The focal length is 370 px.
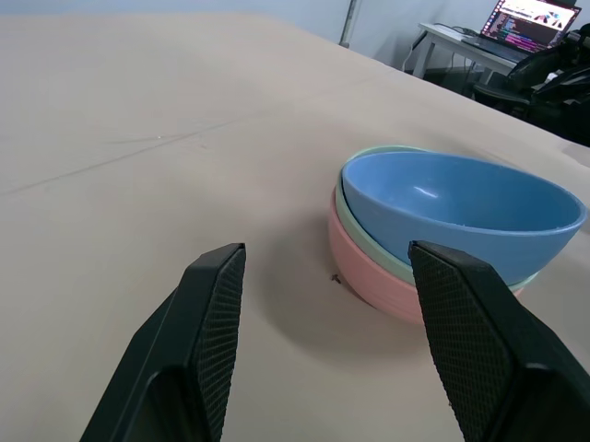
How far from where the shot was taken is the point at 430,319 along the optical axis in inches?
3.53

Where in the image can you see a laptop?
(537, 21)

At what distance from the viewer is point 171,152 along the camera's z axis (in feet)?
1.131

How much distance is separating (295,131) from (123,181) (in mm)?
210

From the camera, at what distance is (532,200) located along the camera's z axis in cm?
24.9

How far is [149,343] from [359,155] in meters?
0.222

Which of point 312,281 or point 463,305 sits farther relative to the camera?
point 312,281

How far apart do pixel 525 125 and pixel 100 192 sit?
0.729 metres

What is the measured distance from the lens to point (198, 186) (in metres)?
0.314

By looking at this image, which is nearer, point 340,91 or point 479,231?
point 479,231

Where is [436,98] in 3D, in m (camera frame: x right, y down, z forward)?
(0.271, -0.241, 0.694)

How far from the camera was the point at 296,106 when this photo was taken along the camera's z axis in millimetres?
494

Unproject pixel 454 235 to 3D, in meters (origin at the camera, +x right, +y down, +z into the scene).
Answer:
(0.078, 0.006, 0.178)

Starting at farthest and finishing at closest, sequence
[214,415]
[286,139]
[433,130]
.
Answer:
1. [433,130]
2. [286,139]
3. [214,415]

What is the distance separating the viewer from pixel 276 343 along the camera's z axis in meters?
0.214

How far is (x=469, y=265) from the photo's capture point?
0.254ft

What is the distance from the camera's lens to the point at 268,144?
0.395m

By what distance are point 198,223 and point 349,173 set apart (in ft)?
0.398
